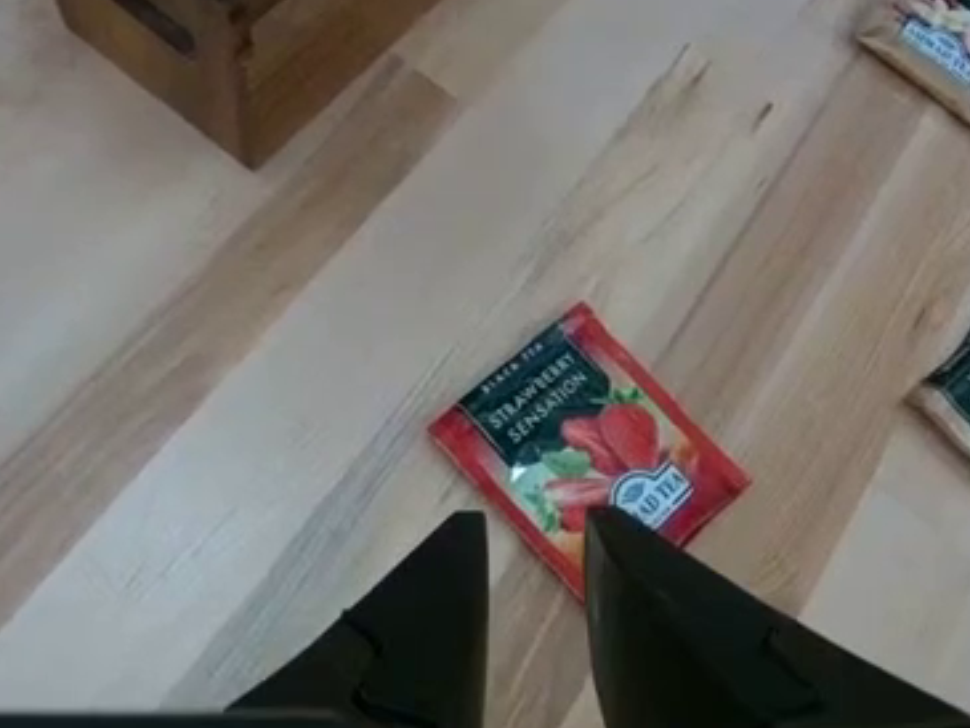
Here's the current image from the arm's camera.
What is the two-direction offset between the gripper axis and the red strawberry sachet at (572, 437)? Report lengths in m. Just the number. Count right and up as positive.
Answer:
0.022, -0.041
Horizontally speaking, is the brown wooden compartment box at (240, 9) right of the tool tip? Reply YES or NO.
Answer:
NO
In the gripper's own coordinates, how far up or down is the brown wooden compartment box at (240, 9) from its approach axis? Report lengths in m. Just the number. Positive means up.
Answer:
0.074
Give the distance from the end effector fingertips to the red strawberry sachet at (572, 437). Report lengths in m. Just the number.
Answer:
0.146
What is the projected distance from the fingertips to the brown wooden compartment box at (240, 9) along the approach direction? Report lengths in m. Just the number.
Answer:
0.133
